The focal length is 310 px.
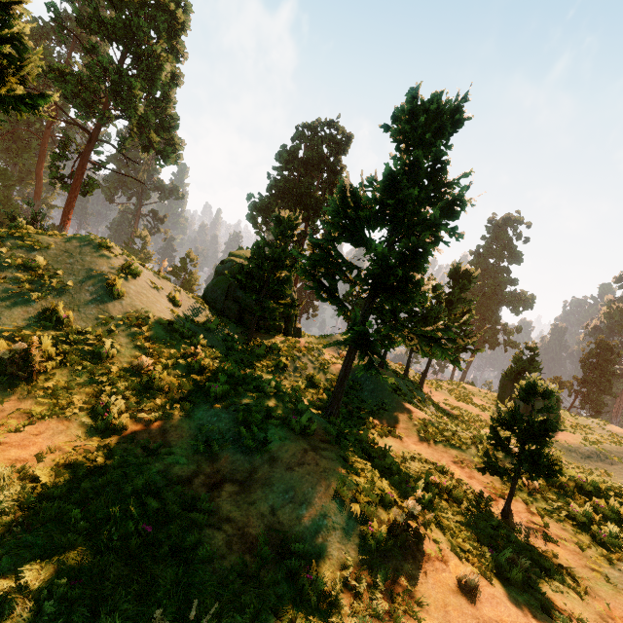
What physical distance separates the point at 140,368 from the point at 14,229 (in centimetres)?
709

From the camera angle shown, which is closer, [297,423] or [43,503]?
[43,503]

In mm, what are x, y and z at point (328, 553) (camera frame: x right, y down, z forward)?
(268, 3801, 4895)

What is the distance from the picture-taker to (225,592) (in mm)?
3977

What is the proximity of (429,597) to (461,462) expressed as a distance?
6.53m

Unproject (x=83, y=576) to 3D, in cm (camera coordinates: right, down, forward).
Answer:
(-265, 308, 362)

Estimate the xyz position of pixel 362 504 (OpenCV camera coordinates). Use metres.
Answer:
(0.91, 3.44, 5.54)

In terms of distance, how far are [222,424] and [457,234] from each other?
7.82 meters

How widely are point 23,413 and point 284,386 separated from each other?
7.86m

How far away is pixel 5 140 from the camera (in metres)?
63.0

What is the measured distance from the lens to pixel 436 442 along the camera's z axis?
11.3 metres

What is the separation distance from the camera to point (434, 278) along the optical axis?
18.4 metres

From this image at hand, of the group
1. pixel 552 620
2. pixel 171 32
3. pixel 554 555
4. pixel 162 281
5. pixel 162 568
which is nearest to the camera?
pixel 162 568

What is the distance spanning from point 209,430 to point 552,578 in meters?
7.53

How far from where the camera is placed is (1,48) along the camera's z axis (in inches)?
234

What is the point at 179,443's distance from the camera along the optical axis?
21.2ft

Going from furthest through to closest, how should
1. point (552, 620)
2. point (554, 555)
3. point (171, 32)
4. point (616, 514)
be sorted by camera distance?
point (171, 32), point (616, 514), point (554, 555), point (552, 620)

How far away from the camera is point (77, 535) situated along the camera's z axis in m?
4.03

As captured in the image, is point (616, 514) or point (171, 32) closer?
point (616, 514)

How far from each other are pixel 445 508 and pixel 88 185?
38.5m

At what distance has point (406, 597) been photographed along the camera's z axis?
4512 mm

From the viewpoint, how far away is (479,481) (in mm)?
9445

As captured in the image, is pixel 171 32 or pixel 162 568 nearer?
pixel 162 568
